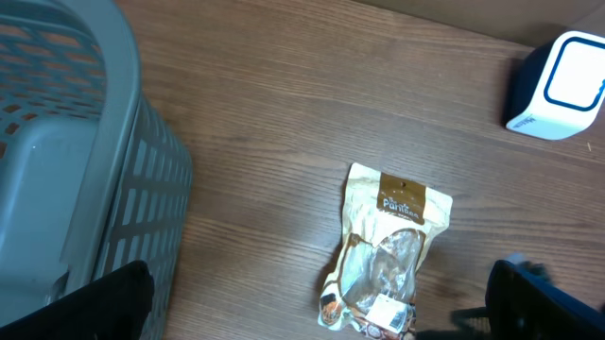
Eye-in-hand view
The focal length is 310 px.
| the grey slatted basket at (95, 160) lateral offset from jaws (millimetres; use signs: + is right) | -105 |
| the grey slatted basket vertical displacement from gripper boresight, wrist camera (millimetres; use signs: + is down) | -9 |
| sideways offset of the snack bag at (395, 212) from fingertips (millimetres; positive means right) | 122 |
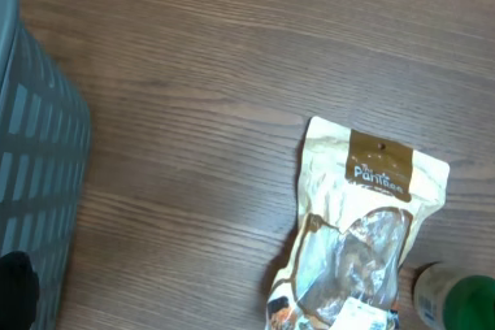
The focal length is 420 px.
| the bottle lateral offset from jaws (millimetres; positive means right) | 180 |
| the bottle vertical displacement from gripper boresight, wrist camera (millimetres; positive means down) | 214 |
| sideways offset of the snack bag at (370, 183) from fingertips (millimetres; use signs: + is right) | 122 |
